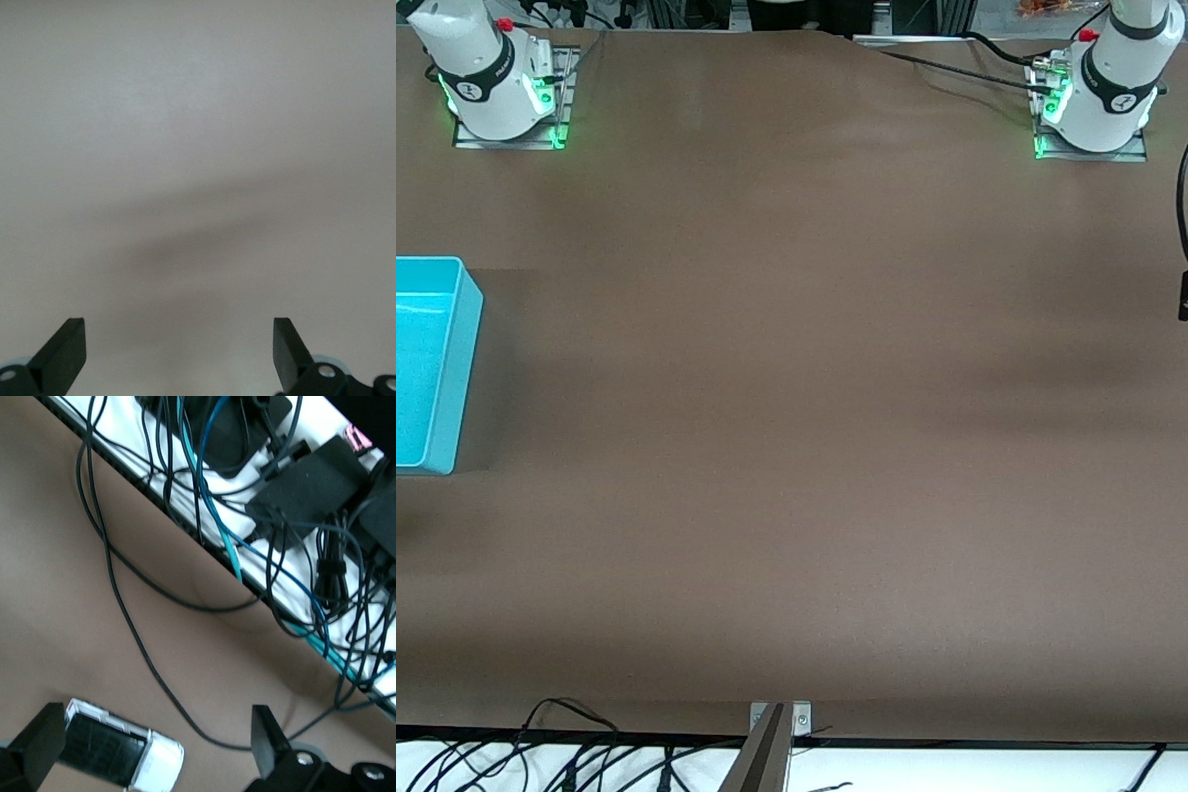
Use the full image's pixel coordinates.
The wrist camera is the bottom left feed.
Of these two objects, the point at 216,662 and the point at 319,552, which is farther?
the point at 319,552

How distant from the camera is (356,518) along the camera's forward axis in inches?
16.02

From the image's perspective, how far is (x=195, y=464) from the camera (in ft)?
1.21

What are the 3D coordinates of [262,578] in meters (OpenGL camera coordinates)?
(0.078, 0.020, -0.395)

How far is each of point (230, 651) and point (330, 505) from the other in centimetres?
21.9

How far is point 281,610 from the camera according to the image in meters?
0.41

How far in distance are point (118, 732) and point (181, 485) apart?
11.09 inches

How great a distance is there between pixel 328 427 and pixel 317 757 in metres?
0.46

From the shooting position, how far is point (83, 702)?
30.5cm

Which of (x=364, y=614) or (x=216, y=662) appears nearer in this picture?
(x=216, y=662)

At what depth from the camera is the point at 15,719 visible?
28.2 cm

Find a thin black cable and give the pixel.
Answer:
(138, 643)

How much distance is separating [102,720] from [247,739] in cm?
16.2

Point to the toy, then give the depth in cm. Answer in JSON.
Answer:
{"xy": [122, 750], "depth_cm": 30.6}

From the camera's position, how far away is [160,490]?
14.86 inches

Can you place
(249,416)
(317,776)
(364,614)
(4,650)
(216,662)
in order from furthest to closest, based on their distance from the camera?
(364,614)
(249,416)
(216,662)
(4,650)
(317,776)

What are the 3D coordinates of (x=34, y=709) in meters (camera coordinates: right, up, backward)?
(-0.153, -0.109, -0.289)

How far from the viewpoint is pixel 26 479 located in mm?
330

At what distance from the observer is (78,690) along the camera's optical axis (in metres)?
0.30
